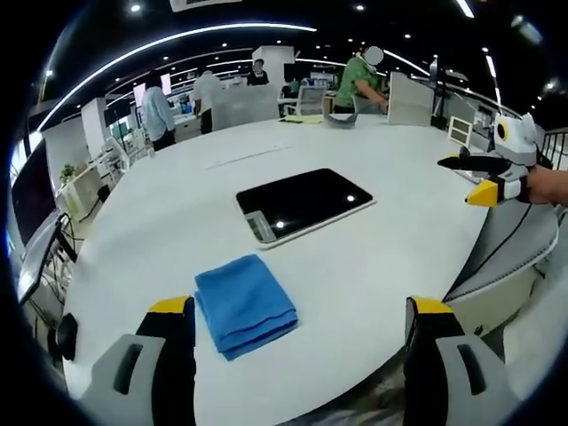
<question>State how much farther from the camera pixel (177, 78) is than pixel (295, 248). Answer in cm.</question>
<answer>approximately 358.8 cm</answer>
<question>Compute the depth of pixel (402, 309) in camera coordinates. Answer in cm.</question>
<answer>approximately 17.0 cm</answer>
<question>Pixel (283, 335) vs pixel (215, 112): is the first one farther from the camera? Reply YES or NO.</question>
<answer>NO</answer>
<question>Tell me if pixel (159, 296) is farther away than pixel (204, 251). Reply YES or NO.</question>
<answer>NO</answer>
